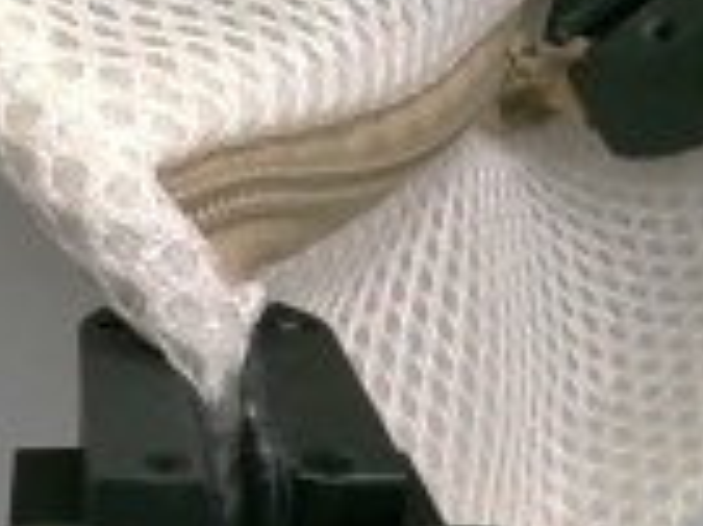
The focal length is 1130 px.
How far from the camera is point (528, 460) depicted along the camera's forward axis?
167mm

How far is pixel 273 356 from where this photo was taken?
98 mm

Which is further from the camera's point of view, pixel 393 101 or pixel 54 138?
pixel 393 101

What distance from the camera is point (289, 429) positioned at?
0.086m

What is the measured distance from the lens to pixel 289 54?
12.9 cm

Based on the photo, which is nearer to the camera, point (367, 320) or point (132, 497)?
point (132, 497)

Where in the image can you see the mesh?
(226, 346)

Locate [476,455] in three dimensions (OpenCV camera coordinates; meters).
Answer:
(0.016, 0.026, 0.159)

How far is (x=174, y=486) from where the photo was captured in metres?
0.079

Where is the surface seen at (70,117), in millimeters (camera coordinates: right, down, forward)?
(-24, -12, 94)

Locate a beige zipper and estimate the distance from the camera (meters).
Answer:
[335,184], 0.137 meters

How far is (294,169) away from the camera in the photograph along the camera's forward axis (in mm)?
127

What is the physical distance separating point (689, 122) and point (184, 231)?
0.300 ft

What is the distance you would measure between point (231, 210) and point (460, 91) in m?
0.057

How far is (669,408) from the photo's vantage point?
17.9cm

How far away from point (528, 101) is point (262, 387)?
100 mm

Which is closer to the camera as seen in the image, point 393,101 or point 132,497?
point 132,497

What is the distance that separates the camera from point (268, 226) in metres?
0.127
